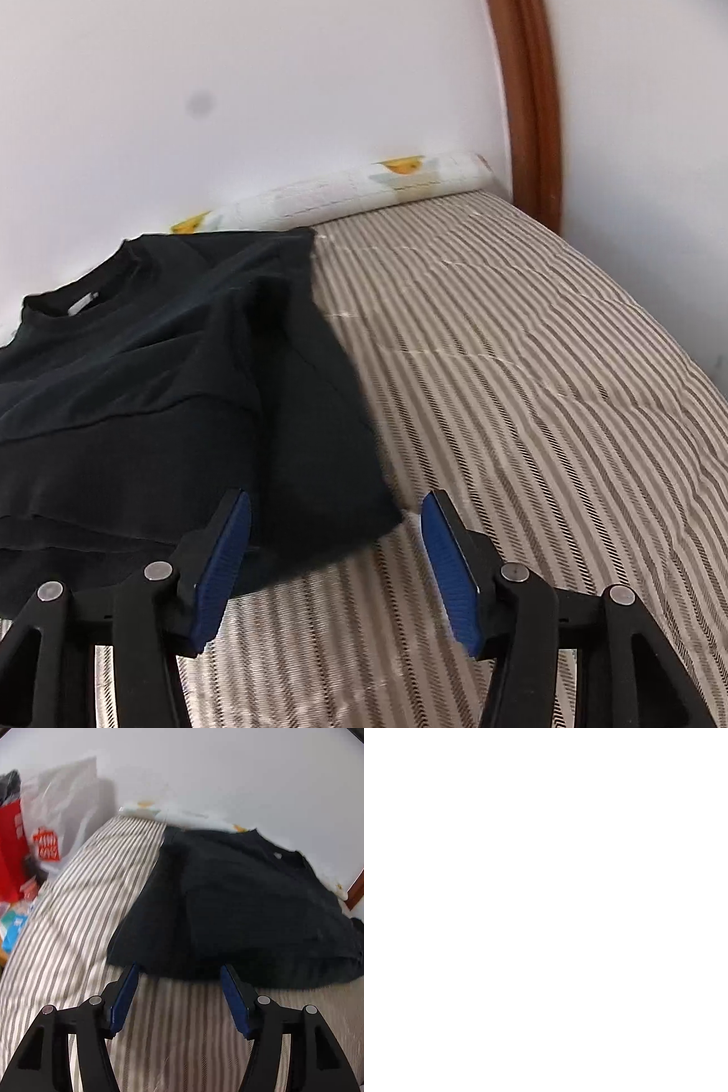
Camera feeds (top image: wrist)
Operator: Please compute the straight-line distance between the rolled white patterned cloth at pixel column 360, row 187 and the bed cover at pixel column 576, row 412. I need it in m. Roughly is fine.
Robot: Approximately 0.32 m
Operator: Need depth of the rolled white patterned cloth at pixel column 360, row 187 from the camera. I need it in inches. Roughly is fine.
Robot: Approximately 15 in
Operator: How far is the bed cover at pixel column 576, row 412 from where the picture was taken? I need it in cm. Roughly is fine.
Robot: Approximately 17 cm
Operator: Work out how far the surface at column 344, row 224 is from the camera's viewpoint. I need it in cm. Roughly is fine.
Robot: Approximately 37 cm
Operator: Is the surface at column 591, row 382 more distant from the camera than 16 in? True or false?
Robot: False
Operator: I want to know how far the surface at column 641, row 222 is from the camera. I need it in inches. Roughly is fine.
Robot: Approximately 13 in
